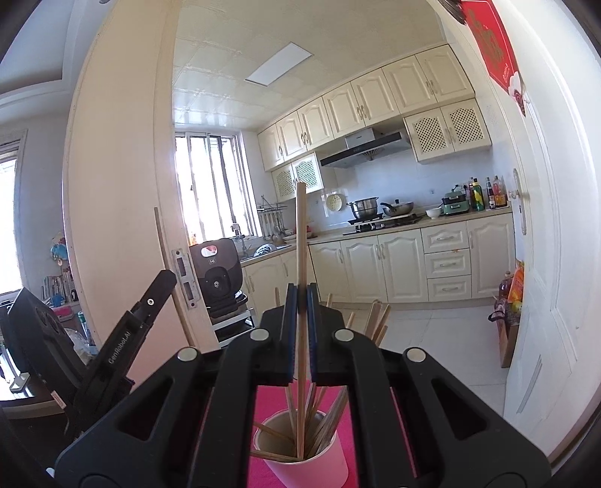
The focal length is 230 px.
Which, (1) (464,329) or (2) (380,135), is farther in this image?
(2) (380,135)

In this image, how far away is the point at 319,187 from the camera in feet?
8.633

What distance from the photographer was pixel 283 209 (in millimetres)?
3105

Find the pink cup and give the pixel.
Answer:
[312,469]

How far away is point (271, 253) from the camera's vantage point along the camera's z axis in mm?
2112

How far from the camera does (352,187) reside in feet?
8.568

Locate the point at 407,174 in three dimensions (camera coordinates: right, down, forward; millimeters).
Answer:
(1078, -587, 2155)

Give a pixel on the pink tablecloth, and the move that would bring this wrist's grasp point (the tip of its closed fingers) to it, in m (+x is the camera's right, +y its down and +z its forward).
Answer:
(271, 398), offset (-0.058, 0.268, 0.211)

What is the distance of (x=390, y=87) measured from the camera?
1744mm

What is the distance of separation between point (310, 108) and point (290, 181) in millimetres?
951

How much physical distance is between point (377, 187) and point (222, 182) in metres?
1.799

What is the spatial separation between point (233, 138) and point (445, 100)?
251.7 centimetres

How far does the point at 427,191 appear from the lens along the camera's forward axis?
2055 mm

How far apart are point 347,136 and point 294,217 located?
1350 mm

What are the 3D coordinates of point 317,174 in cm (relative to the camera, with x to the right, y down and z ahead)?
(17.4, -65.7, 260.4)

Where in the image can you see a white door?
(545, 263)

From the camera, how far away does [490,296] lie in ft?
4.496

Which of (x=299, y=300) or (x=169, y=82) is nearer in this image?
(x=299, y=300)

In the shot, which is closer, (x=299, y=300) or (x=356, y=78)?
(x=299, y=300)

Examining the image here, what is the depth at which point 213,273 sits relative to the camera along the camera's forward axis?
2.906ft
